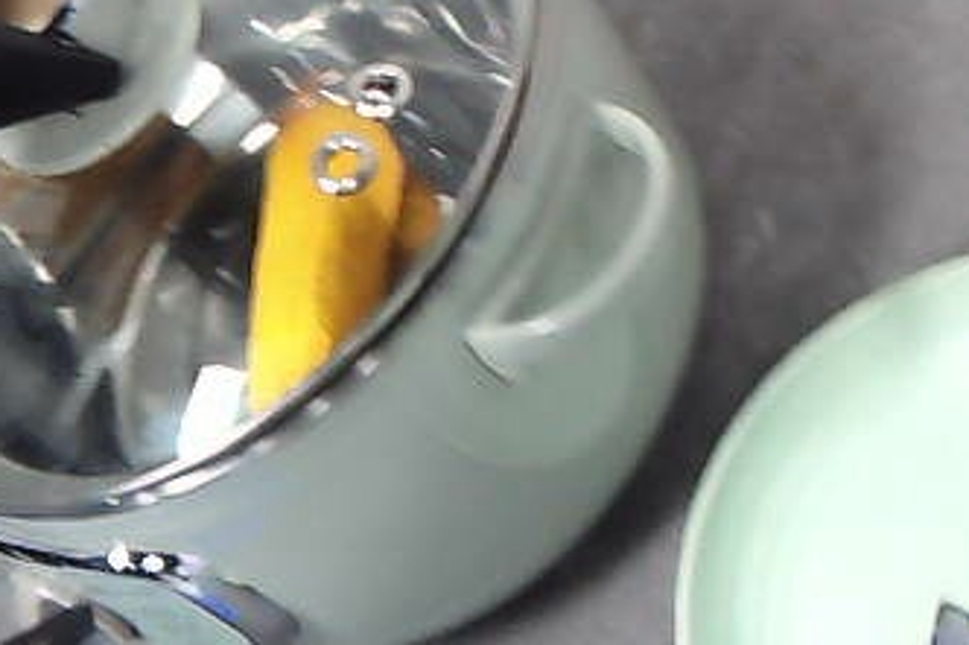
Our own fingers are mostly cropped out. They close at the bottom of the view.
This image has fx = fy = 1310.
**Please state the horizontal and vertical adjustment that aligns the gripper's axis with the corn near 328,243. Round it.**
Go 0.06 meters to the left and 0.04 meters down.

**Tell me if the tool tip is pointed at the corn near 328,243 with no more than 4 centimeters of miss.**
No

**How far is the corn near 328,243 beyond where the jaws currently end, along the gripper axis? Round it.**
Looks like 0.28 meters.

